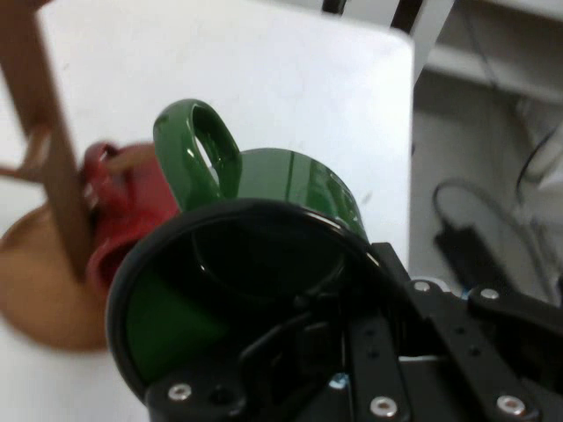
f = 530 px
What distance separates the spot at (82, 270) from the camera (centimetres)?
38
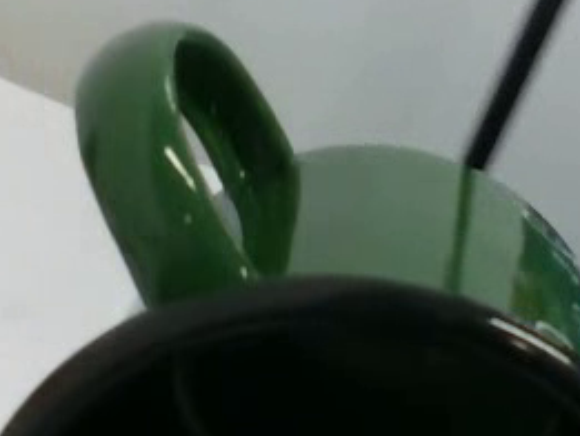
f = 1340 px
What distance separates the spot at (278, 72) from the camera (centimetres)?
112
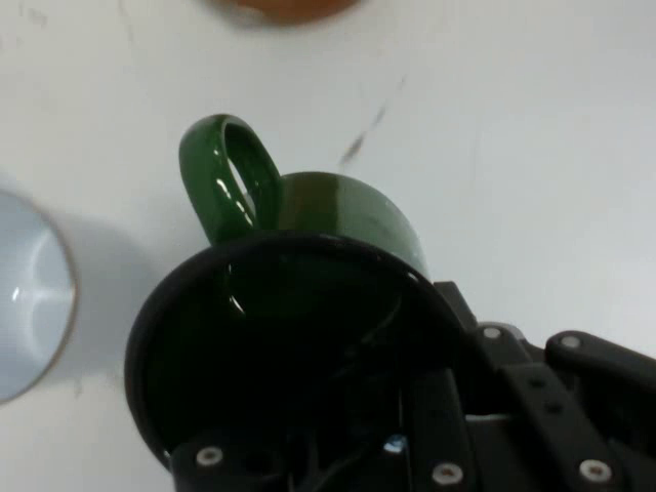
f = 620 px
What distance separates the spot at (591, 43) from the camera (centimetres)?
32
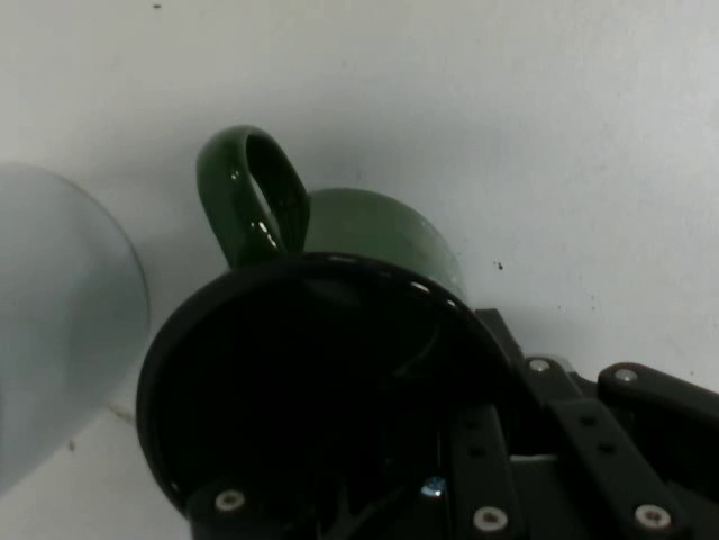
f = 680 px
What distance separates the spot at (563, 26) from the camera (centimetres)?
20
